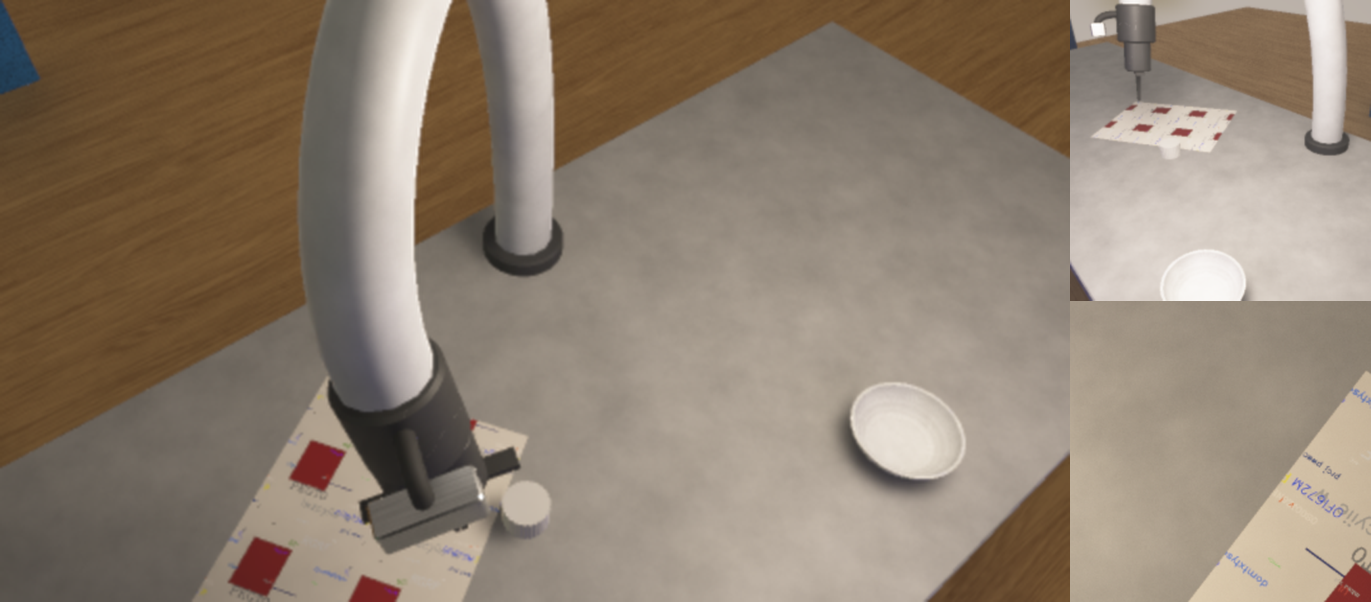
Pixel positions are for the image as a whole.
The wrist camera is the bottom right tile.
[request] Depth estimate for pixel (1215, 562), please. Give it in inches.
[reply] 9.0 in
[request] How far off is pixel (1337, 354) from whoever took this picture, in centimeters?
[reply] 24.0 cm
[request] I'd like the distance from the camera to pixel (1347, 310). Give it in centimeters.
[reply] 24.2 cm
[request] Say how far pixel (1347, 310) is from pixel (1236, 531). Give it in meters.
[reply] 0.123 m
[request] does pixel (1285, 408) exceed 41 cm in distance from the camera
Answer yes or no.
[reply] no
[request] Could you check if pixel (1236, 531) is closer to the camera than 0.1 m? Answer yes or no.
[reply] no
